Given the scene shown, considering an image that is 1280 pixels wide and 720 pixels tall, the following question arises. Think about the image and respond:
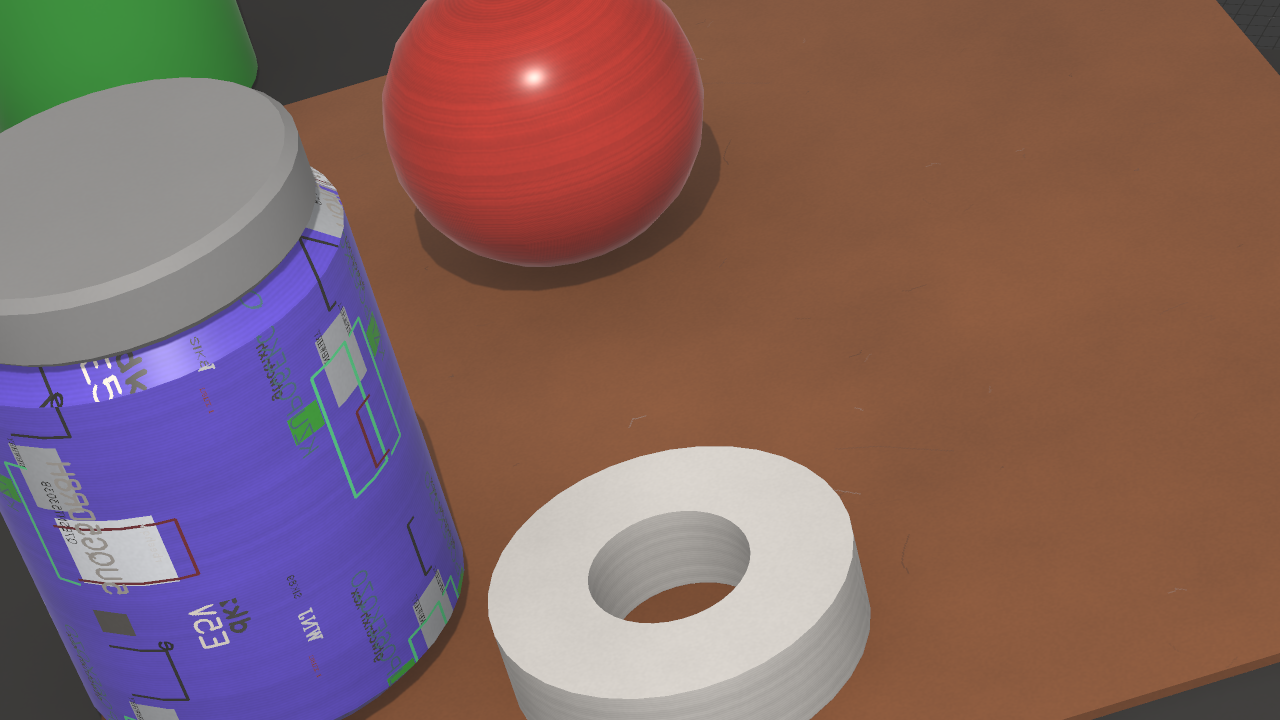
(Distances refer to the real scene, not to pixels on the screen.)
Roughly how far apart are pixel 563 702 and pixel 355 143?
10.06 inches

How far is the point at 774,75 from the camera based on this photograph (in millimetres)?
681

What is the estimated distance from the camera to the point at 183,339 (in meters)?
0.46

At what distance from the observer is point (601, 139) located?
0.59 meters

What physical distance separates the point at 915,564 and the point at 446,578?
93mm

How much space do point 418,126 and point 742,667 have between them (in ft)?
0.58

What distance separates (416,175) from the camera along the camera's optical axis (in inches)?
23.79

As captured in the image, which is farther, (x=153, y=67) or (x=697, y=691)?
(x=153, y=67)

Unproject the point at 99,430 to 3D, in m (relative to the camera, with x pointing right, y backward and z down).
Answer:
(-0.095, -0.464, 0.012)

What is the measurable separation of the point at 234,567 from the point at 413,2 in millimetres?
315

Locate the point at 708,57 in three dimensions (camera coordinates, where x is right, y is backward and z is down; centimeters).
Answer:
(1.8, -69.6, -8.0)

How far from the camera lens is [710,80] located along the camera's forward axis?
27.02 inches

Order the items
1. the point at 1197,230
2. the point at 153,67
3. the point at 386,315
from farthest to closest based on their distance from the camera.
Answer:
1. the point at 153,67
2. the point at 386,315
3. the point at 1197,230

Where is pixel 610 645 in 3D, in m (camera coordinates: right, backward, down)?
(-0.005, -0.489, 0.053)

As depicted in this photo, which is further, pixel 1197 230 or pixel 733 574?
pixel 1197 230

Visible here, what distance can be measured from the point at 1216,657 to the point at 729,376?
142 millimetres

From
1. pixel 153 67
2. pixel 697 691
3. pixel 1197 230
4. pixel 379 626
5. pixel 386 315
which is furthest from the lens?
pixel 153 67

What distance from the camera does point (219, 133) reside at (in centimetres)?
48.6

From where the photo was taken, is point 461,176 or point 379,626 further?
point 461,176

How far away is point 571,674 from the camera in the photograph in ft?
1.59

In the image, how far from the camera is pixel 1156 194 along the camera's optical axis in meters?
0.60

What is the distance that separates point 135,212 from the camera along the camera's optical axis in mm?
469

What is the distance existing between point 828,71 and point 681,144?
85 millimetres
